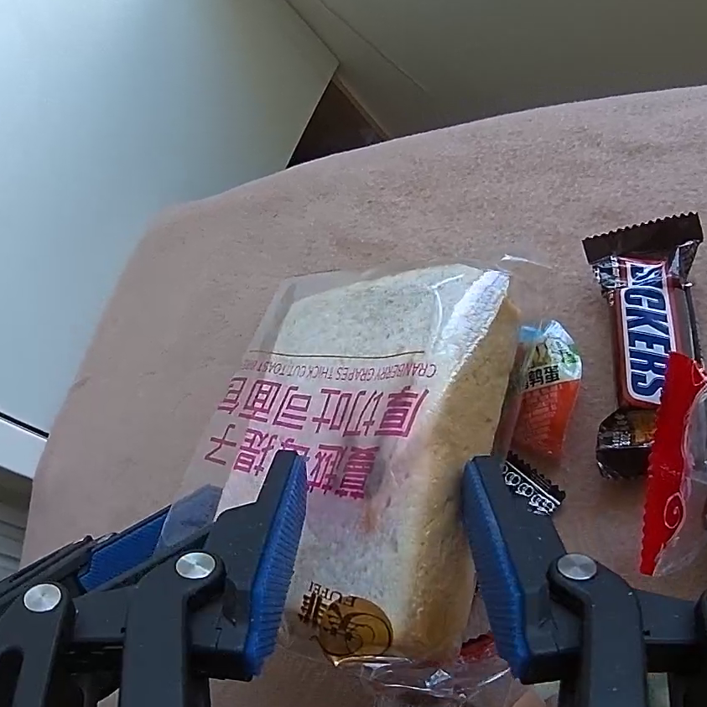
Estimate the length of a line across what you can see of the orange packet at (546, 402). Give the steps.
Physical size ≈ 4.4 cm
Opposite edges: (540, 461), (555, 321)
Size in pixels = √((555 − 540)² + (461 − 321)²) = 141 px
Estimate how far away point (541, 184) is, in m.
0.204
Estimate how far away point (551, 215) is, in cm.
19.5
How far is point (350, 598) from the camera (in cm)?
10.1
